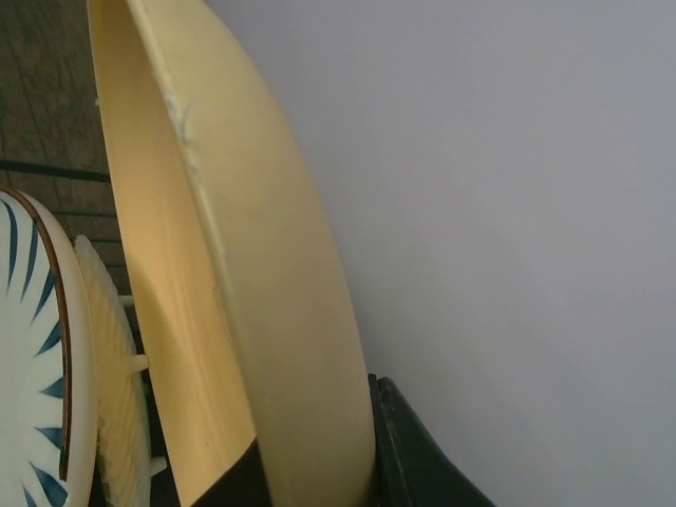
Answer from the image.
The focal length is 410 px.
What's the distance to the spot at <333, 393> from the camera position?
6.2 cm
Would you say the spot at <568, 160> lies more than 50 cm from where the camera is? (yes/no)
no
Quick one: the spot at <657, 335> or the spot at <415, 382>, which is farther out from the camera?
the spot at <415, 382>
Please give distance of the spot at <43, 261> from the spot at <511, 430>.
35.1 cm
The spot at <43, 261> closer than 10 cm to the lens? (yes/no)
no
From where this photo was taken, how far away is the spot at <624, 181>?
27.3 cm
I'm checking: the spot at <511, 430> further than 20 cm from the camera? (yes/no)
yes
